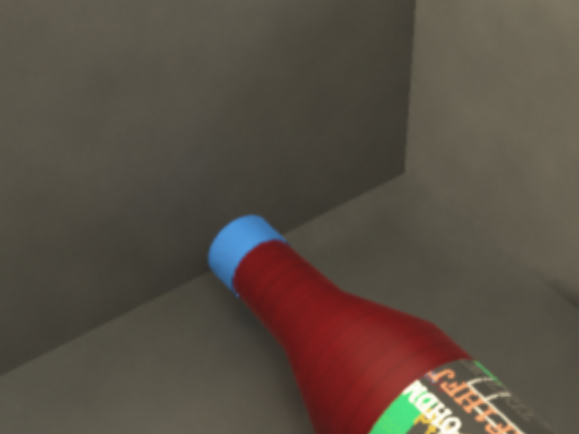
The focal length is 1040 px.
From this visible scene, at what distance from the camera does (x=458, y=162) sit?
0.474 m

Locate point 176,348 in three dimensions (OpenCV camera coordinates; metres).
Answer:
(-0.046, 0.054, 0.434)

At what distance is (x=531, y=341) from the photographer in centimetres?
43.2

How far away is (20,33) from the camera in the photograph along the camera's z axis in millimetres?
345

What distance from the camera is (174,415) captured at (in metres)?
0.409

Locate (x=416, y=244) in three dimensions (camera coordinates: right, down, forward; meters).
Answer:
(0.059, 0.013, 0.478)

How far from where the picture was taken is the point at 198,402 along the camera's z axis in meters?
0.413

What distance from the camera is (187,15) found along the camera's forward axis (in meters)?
0.381

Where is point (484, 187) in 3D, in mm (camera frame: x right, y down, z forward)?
(88, -13, 465)

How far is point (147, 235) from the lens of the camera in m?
0.432

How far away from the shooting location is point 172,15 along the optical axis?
377 mm

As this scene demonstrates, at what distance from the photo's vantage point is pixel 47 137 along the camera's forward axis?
0.374 metres
